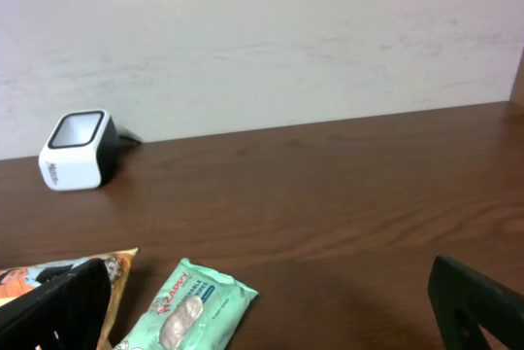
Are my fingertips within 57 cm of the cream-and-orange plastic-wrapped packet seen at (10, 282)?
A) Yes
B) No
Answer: A
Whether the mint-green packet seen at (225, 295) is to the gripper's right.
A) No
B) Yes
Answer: A
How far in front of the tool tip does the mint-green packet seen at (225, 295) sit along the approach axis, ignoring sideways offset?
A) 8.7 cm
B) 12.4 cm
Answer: B
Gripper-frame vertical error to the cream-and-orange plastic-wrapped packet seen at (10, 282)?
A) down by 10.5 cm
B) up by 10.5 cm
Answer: A
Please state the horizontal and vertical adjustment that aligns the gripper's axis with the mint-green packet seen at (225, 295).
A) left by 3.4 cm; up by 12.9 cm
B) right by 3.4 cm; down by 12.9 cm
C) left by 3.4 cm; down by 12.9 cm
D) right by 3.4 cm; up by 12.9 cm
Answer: C
